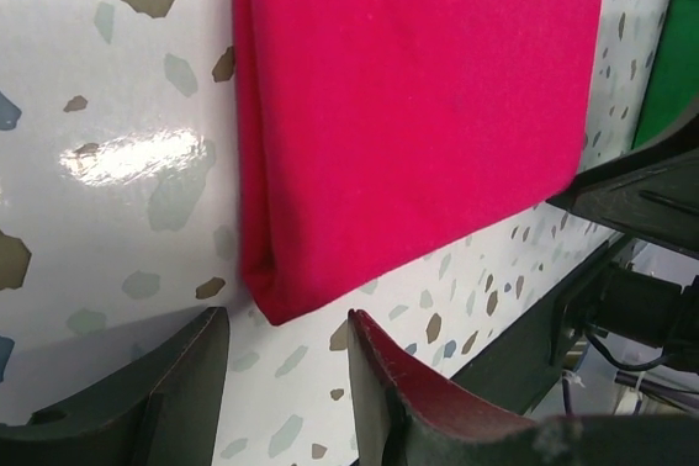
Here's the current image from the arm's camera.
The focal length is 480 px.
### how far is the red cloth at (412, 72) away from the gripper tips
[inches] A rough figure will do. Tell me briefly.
Around 4 inches to the red cloth.

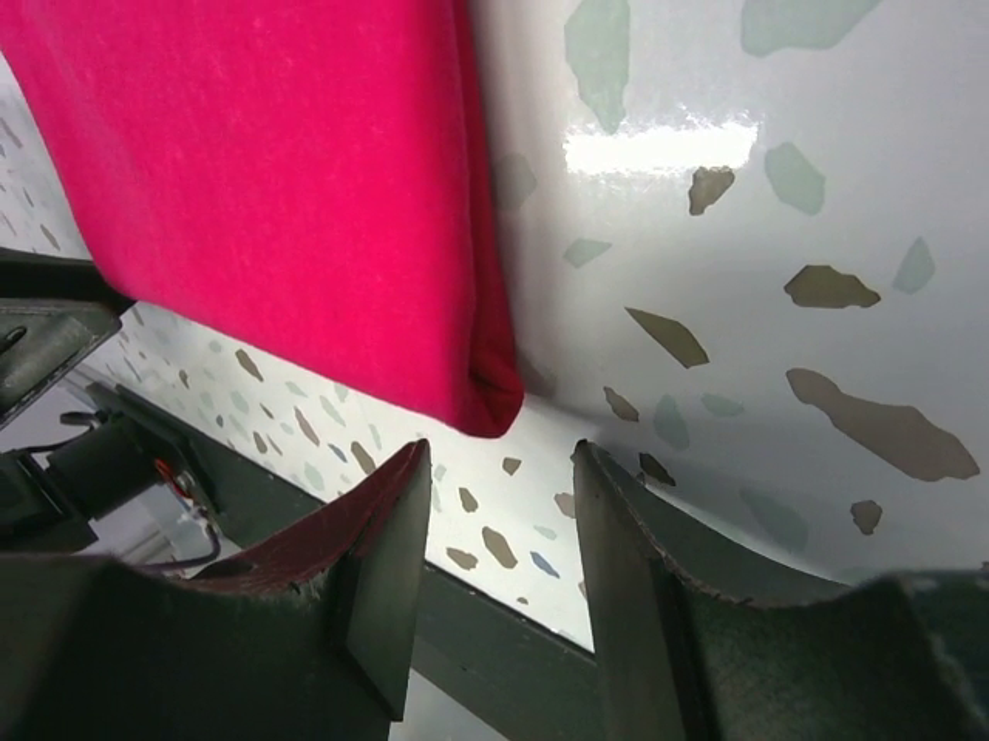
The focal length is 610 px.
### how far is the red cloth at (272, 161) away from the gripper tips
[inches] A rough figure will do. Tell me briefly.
Around 4 inches to the red cloth.

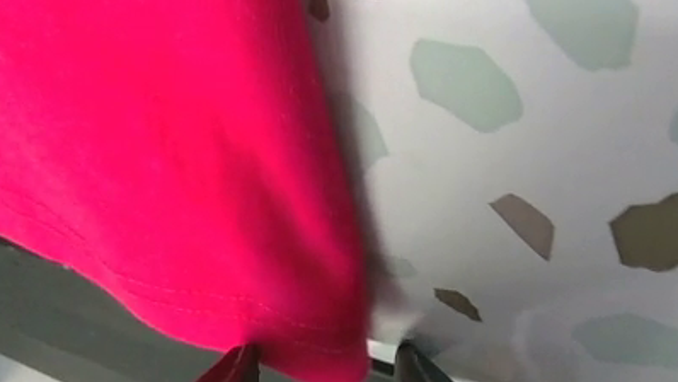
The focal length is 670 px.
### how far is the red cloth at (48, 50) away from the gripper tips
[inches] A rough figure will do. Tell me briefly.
Around 3 inches to the red cloth at (48, 50).

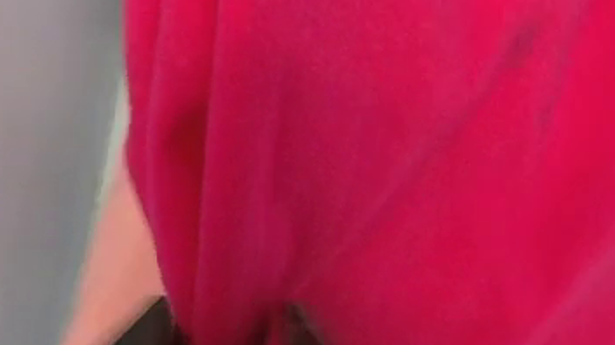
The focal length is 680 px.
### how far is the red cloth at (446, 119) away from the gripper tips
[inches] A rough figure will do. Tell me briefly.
Around 3 inches to the red cloth.

